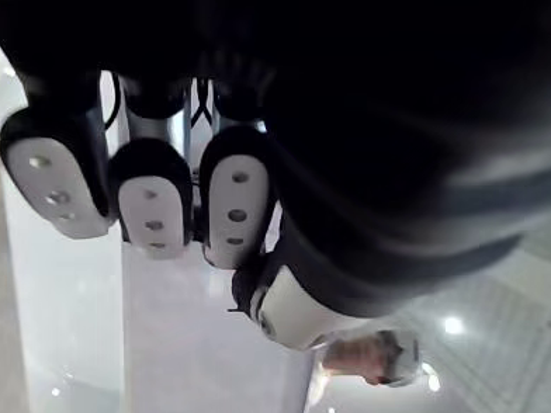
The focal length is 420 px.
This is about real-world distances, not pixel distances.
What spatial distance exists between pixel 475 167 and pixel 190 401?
696mm

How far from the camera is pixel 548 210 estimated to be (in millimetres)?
76

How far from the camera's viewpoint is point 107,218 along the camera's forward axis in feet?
0.35

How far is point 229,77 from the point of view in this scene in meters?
0.08

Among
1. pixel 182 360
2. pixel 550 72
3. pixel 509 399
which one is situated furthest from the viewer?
pixel 509 399

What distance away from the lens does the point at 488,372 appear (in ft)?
2.94

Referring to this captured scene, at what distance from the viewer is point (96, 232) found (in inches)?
4.37

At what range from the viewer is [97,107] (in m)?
0.09

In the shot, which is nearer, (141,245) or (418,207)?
(418,207)

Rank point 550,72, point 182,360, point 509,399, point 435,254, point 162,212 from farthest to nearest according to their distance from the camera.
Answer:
point 509,399 → point 182,360 → point 162,212 → point 435,254 → point 550,72

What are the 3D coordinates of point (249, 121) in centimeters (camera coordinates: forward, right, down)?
(9.7, -0.6, -1.8)

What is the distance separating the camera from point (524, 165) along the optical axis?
0.224 ft

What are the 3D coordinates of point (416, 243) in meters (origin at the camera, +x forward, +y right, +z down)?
(0.077, 0.024, 0.007)

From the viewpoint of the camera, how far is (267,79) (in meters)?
0.07

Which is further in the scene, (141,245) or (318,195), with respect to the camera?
(141,245)

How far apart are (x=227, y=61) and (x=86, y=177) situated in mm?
40

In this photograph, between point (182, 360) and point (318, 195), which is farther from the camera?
point (182, 360)

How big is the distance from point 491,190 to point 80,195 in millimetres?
81

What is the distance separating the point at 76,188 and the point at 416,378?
2.675ft

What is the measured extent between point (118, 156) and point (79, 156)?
1.1 centimetres

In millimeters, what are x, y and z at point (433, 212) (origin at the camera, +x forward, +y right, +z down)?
(73, 25, 2)

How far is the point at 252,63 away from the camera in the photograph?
0.244 ft

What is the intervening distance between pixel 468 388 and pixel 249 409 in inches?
18.72
